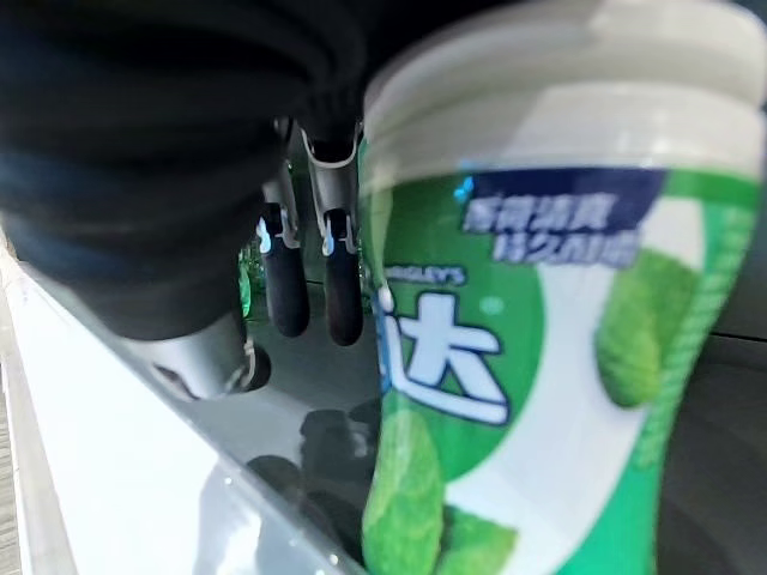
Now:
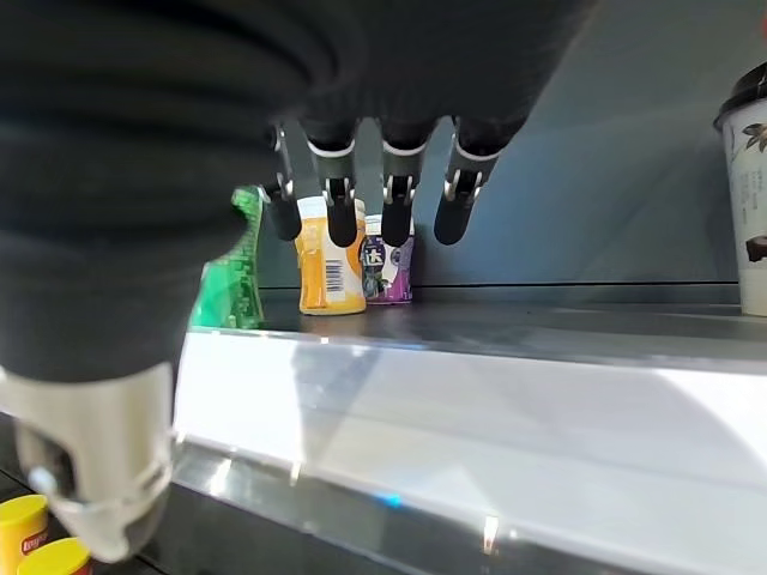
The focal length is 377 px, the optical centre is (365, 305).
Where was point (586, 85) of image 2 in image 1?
out of view
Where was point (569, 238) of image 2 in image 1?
out of view
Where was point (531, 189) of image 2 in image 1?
out of view
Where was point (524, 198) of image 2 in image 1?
out of view
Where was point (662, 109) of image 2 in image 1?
out of view
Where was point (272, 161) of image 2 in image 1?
on the gripper
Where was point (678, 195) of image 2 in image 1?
out of view
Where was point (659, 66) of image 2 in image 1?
out of view
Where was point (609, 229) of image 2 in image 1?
out of view
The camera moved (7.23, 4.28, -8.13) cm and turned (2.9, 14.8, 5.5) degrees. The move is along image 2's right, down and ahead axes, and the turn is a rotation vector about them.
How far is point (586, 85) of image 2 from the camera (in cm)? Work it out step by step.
In image 1: out of view, so can't triangulate
Depth: about 31.6 cm
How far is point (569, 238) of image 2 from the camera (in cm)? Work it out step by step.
In image 1: out of view, so can't triangulate
Depth: about 33.9 cm
